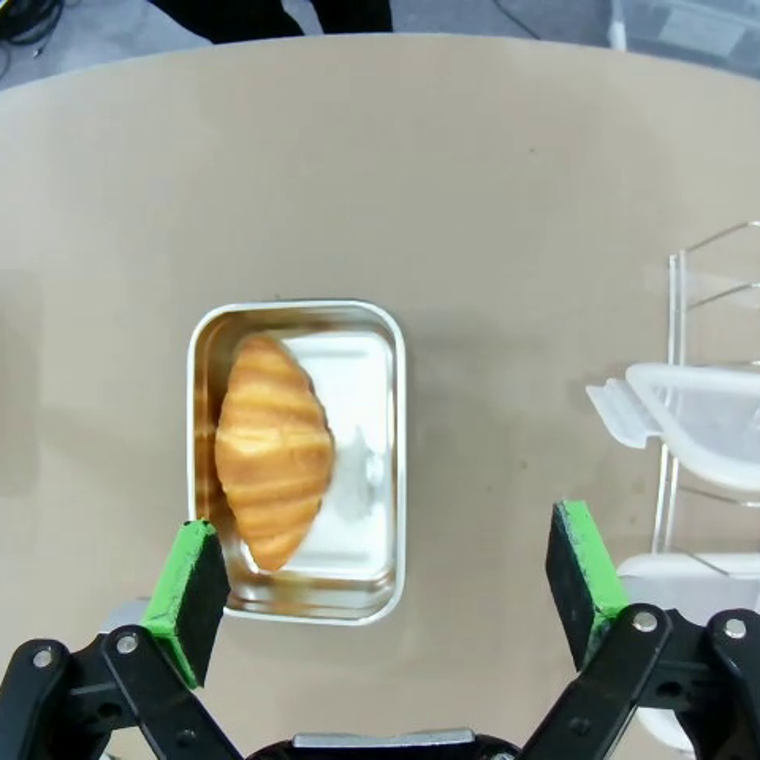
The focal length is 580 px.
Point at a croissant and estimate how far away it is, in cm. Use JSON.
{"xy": [274, 442], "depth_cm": 32.8}
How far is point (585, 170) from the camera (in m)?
0.351
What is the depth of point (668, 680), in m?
0.083
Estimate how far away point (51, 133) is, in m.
0.403
